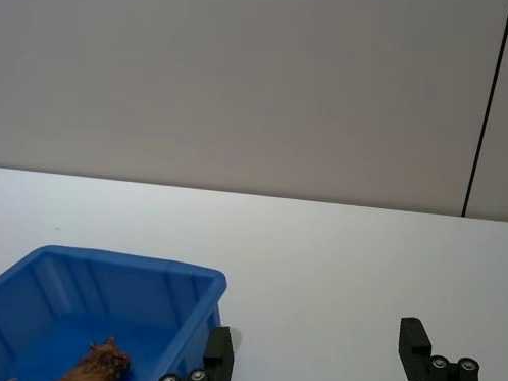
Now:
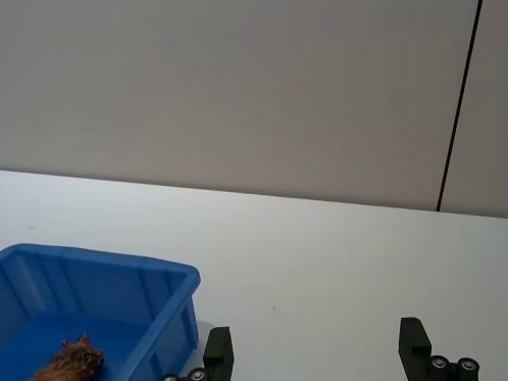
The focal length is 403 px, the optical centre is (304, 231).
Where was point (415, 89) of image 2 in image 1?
[443, 91]
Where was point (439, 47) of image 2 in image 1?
[468, 48]
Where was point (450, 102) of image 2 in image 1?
[478, 105]
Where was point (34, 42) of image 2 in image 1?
[61, 45]
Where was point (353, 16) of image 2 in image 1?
[380, 18]
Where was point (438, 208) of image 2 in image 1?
[463, 213]
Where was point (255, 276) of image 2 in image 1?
[279, 280]
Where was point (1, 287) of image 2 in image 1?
[30, 289]
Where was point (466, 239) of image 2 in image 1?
[493, 245]
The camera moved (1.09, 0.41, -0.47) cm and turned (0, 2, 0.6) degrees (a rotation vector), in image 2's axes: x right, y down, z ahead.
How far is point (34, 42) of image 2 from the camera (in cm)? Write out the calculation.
Same point in image 1: (61, 45)
Lens distortion: small
Without the rotation = (61, 45) rotated by (0, -2, -0.6) degrees = (39, 44)
Shift in x = 39 - 34 = 5 px, too small to triangulate
Depth by eye ~ 52.1 cm
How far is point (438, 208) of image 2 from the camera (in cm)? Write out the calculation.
Same point in image 1: (463, 213)
Lens distortion: small
Without the rotation = (463, 213) rotated by (0, -2, -0.6) degrees = (447, 212)
Shift in x = 447 - 438 = 9 px, too small to triangulate
Depth by eye ~ 54.6 cm
